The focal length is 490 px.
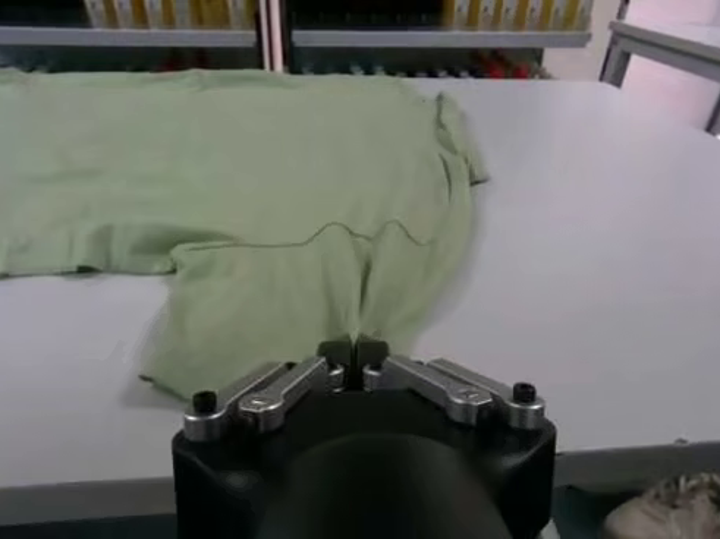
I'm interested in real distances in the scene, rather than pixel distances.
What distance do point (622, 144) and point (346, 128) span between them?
0.903 feet

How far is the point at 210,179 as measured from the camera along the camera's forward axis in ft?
1.248

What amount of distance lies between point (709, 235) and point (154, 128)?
0.475 m

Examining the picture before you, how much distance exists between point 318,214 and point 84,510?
0.706ft

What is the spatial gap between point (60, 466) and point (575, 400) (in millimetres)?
209

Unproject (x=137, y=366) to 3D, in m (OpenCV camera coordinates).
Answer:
(-0.101, 0.044, 0.220)

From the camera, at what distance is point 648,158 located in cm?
44.8

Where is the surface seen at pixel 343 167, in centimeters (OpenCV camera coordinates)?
(-1.3, -8.5, 40.6)

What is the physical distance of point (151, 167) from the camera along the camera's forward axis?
1.295 feet

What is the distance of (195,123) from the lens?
1.591 ft

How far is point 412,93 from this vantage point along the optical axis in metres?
0.588

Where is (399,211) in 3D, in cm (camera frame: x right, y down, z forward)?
(2.8, -4.1, 34.3)

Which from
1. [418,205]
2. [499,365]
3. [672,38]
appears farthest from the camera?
[672,38]

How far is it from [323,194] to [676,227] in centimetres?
25.6

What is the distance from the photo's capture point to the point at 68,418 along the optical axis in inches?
7.73

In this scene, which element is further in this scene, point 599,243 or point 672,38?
point 672,38

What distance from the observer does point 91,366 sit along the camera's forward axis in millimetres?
219

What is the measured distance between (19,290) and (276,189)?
0.176 meters

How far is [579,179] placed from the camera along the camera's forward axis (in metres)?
0.407

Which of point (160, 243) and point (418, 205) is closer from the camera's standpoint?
point (160, 243)

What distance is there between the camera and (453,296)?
0.270m

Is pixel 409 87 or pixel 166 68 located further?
pixel 166 68

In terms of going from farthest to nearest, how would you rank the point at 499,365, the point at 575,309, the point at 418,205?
the point at 418,205
the point at 575,309
the point at 499,365
